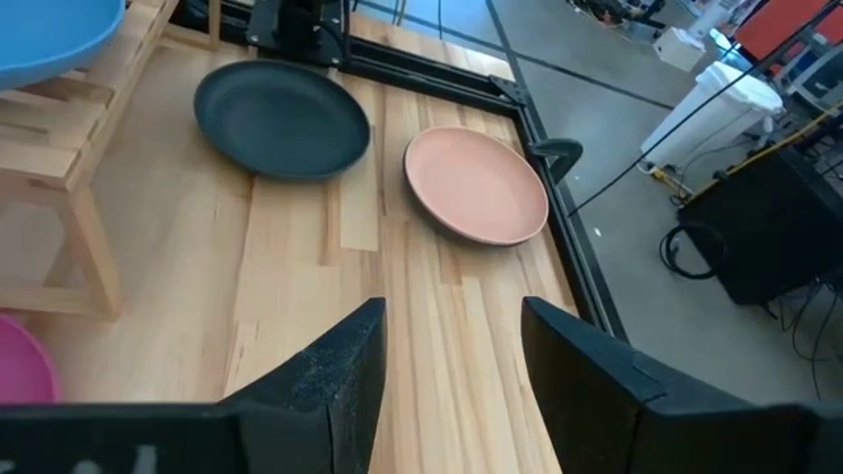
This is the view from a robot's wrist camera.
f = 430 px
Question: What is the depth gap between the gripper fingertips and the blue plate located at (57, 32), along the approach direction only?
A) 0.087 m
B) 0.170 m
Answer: B

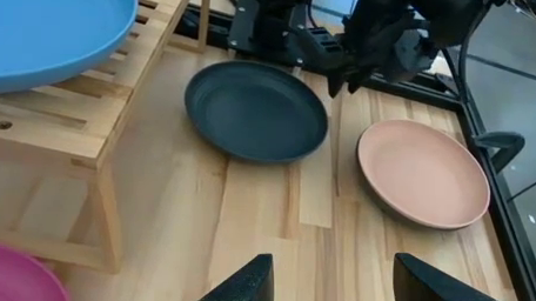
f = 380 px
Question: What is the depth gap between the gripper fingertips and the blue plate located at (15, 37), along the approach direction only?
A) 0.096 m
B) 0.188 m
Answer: B

